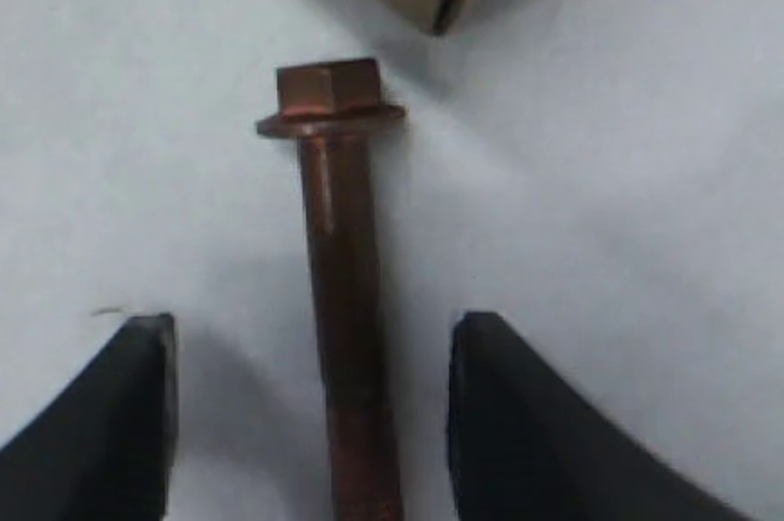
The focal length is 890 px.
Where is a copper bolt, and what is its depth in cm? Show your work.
Location: (343, 341)
Edges: (331, 62), (332, 500)
Span in the image = √((332 - 331)² + (500 - 62)²) = 438 px
Real span ≈ 6.2 cm
Distance from the camera = focal length · real span / span in the image = 890 · 6.2 / 438 = 12.6 cm
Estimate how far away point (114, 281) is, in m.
0.132
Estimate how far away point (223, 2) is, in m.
0.130
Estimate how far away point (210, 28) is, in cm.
13.0
